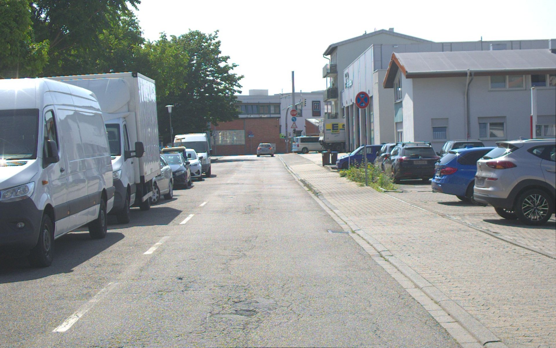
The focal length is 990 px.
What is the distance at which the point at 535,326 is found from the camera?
873 centimetres

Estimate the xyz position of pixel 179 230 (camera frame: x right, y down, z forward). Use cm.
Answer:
(-191, 117, 1957)

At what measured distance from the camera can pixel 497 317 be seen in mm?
9189

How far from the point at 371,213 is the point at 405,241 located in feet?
19.5

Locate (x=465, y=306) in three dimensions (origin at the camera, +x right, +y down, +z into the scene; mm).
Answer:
(1874, 1343, 9843)

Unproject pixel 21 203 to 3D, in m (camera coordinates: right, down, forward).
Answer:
(-3.17, 0.40, 12.37)

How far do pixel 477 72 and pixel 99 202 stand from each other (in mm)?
42766

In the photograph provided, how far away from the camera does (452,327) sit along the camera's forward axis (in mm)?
8874

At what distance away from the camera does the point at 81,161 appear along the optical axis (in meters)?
15.1

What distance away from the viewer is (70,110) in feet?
49.2

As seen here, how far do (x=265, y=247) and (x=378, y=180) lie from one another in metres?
19.0

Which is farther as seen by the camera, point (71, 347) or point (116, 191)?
point (116, 191)

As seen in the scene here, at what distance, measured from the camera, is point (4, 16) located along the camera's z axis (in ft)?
75.8

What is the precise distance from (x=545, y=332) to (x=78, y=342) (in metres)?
3.98

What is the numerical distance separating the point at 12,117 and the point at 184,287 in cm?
385

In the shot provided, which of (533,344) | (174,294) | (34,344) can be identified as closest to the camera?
(533,344)

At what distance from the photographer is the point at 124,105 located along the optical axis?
21.7 meters

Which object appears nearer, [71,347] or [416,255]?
[71,347]

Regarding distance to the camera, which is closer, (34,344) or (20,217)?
(34,344)

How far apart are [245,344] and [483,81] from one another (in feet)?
166

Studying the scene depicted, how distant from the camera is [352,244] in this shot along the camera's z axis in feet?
54.1

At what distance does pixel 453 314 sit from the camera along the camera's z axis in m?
9.45

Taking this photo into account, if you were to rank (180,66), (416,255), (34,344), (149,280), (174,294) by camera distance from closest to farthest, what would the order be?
(34,344) → (174,294) → (149,280) → (416,255) → (180,66)
